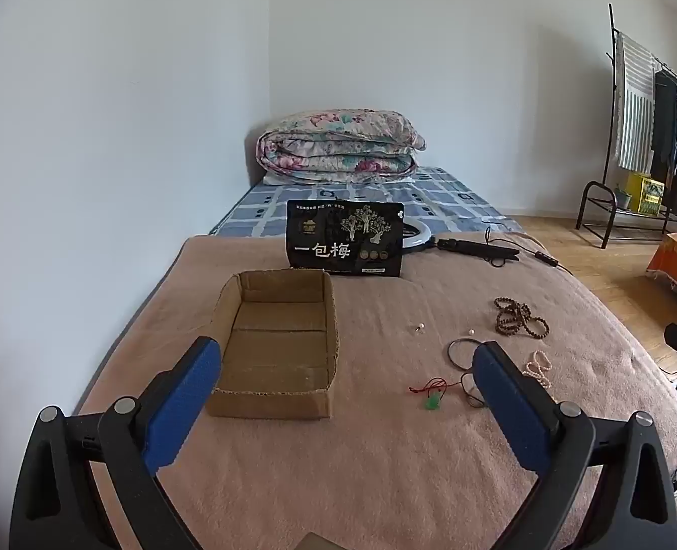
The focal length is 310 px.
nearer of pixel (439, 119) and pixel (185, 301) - pixel (185, 301)
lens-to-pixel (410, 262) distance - 0.70 metres
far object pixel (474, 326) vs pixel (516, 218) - pixel (516, 218)
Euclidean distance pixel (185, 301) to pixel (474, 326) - 0.53 metres
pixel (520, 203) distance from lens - 1.89 metres
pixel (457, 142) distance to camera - 1.69 metres
